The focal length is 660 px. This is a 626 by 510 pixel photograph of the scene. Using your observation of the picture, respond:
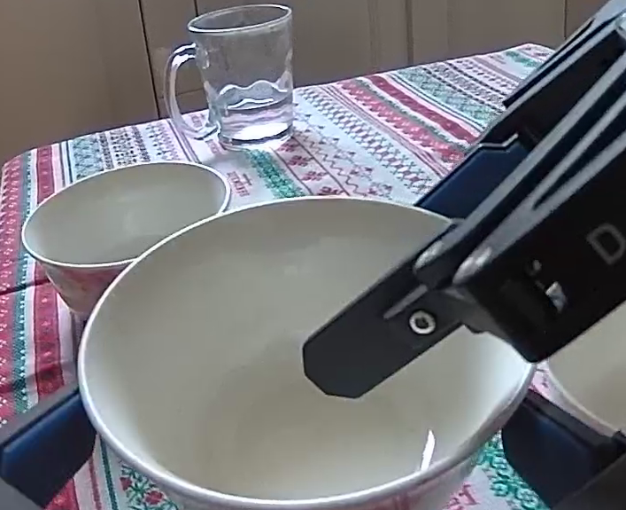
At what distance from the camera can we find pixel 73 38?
0.955 metres

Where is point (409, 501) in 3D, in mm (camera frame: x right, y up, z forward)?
(18, -45, 113)

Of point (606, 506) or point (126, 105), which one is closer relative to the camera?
point (606, 506)

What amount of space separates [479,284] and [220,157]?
0.426m

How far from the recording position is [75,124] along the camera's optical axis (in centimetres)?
102.2

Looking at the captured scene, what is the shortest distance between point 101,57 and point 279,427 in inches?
37.17

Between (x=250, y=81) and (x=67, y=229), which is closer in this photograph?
(x=67, y=229)

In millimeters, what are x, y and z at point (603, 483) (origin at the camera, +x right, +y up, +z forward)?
(39, -31, 79)

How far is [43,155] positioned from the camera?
54.1 centimetres

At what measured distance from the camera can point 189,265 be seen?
0.606 ft

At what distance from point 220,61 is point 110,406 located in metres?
0.372

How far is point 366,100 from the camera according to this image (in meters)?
0.578

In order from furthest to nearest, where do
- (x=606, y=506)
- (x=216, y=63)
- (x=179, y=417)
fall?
(x=216, y=63) > (x=179, y=417) > (x=606, y=506)

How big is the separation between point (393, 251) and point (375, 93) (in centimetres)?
42.6

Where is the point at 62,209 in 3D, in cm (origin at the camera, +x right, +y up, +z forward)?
(-13.9, 2.5, 34.7)

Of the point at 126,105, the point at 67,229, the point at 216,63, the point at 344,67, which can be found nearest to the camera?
the point at 67,229

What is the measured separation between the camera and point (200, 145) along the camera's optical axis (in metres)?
0.523

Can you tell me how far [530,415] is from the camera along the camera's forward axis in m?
0.123

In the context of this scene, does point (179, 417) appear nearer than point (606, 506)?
No

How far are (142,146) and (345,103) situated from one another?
0.596 feet

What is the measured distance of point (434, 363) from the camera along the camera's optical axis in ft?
0.561

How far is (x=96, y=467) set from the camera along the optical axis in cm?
25.4

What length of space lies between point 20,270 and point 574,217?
37.2 cm
